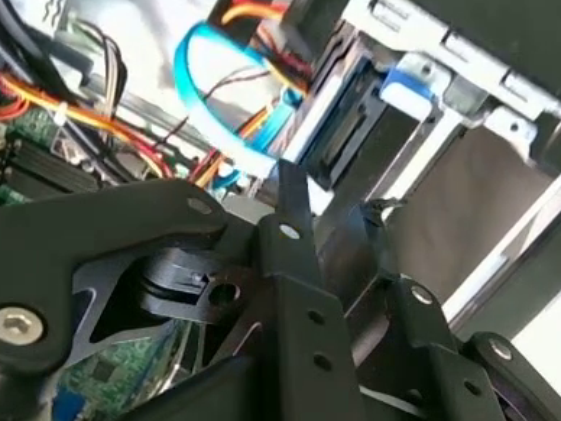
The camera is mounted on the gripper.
The z-distance from the camera to the spot at pixel [414, 126] is 197 mm.
Along the camera's viewing axis, the spot at pixel [340, 117] is 206 mm out.
The range from the camera to the spot at pixel [529, 248] is 195 mm.
